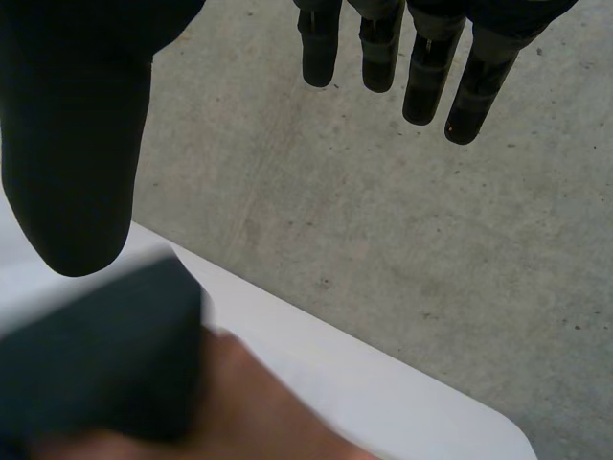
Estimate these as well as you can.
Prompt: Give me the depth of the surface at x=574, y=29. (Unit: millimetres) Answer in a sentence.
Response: The estimated depth of the surface at x=574, y=29 from the camera is 599mm.

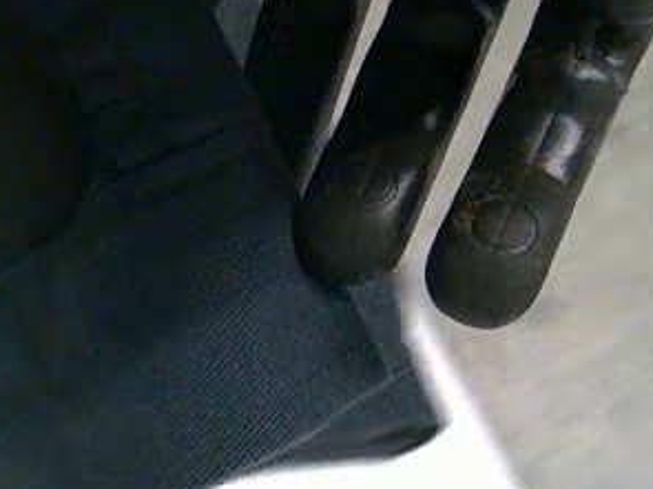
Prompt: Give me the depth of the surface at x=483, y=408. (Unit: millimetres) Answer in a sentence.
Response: The estimated depth of the surface at x=483, y=408 from the camera is 622mm.

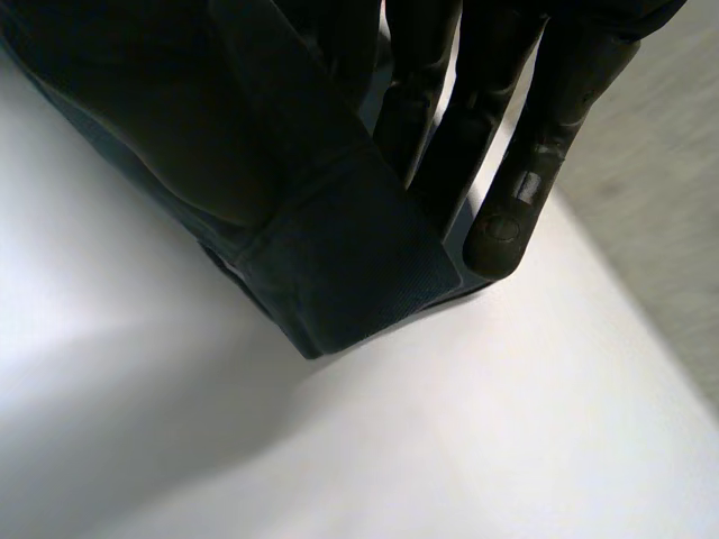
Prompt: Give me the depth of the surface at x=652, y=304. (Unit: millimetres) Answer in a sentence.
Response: The estimated depth of the surface at x=652, y=304 from the camera is 681mm.

